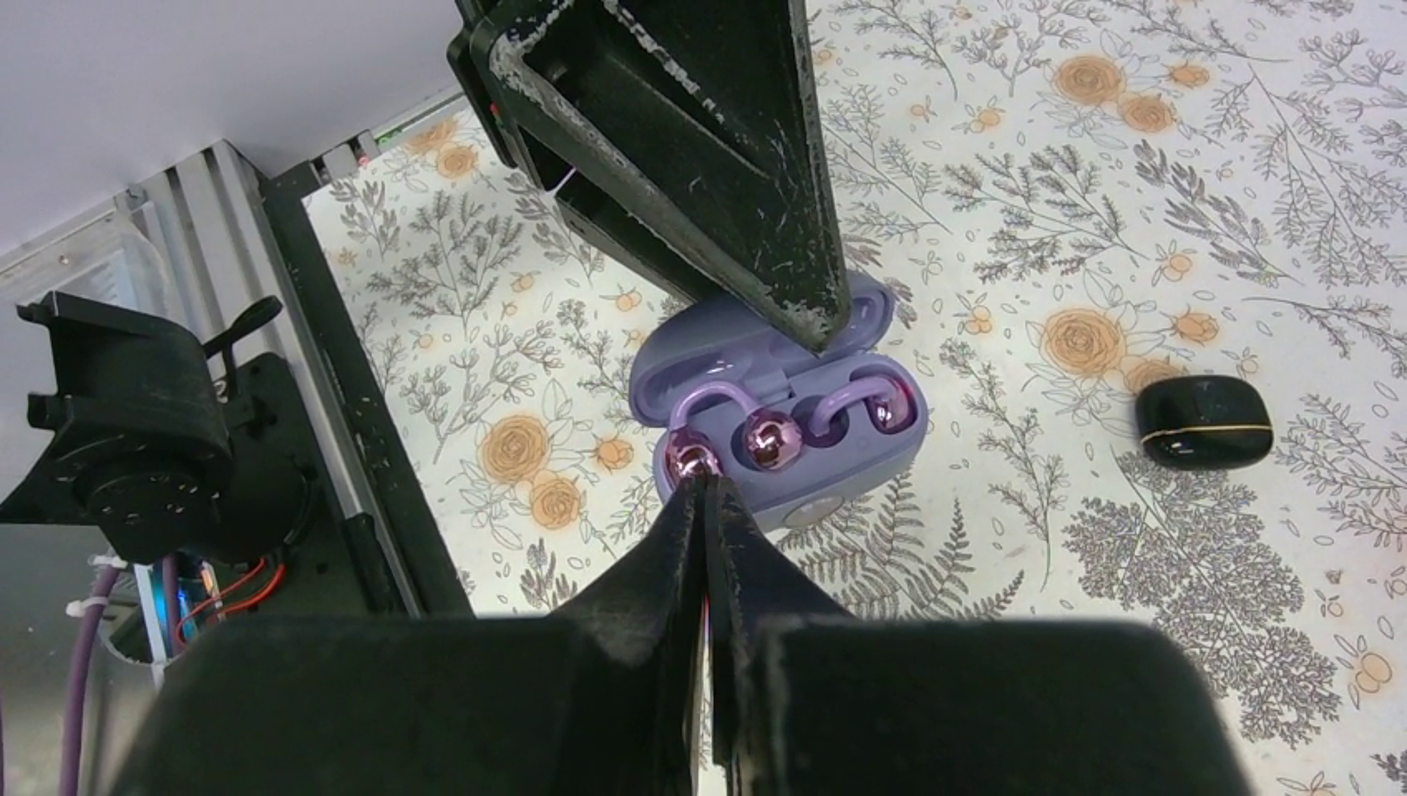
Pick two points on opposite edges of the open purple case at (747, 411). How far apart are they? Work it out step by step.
Real size ~ 5.6 cm
Edge pixels: (658, 441), (900, 362)
Size in pixels = sqrt((900 - 658)**2 + (441 - 362)**2) = 255 px
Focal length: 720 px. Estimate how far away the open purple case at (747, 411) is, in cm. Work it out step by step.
Distance = focal length * real size / size in pixels = 720 * 5.6 / 255 = 15.8 cm
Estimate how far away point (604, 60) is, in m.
0.140
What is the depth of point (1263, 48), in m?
0.423
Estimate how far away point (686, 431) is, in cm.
15.4
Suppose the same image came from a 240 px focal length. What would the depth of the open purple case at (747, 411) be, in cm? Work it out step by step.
Distance = focal length * real size / size in pixels = 240 * 5.6 / 255 = 5.3 cm
